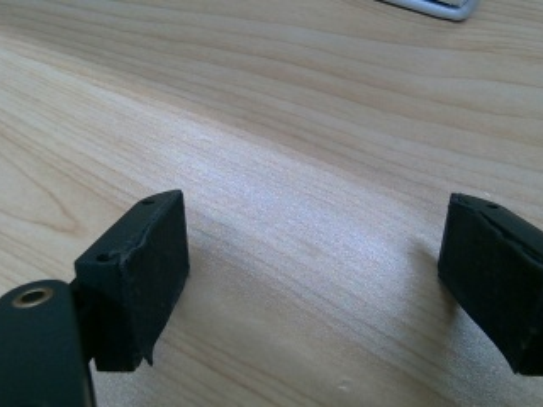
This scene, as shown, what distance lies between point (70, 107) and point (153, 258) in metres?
0.091

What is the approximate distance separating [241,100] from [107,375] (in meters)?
0.095

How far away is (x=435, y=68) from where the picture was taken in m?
0.140

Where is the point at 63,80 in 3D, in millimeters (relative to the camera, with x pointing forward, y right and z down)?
(141, -78, -46)

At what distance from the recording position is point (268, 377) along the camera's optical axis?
0.091m

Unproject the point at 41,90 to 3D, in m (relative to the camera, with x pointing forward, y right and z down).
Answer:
(0.139, -0.085, -0.042)

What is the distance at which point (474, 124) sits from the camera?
0.127 meters

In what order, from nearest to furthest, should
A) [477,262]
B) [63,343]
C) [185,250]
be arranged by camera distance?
[63,343] → [477,262] → [185,250]

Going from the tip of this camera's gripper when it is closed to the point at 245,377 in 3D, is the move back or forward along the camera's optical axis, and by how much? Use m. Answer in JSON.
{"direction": "back", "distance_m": 0.020}

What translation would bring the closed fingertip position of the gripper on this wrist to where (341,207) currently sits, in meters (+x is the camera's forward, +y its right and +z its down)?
(0.001, 0.009, -0.005)

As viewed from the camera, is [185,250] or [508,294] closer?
[508,294]

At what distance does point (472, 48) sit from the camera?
145 millimetres

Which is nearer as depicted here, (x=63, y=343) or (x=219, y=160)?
(x=63, y=343)

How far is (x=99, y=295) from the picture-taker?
6.3 cm

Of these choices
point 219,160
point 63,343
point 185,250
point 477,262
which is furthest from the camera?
point 219,160

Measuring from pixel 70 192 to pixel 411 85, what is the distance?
12.4 centimetres

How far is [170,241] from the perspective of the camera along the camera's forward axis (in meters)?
0.082

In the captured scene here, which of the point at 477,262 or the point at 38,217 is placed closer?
the point at 477,262

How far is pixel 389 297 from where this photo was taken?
10.0 centimetres

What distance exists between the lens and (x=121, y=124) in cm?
13.1

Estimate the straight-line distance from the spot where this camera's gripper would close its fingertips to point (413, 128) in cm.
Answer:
5.1

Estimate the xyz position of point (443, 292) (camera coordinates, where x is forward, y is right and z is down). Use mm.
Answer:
(100, 48, 25)

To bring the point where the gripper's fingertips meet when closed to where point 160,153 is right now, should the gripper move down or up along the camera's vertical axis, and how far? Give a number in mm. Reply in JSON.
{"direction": "up", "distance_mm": 23}

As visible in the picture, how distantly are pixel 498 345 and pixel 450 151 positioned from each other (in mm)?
70

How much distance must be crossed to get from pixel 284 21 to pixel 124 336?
138 mm

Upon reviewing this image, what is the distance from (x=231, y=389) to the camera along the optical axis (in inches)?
3.56

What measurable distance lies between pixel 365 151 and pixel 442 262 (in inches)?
1.70
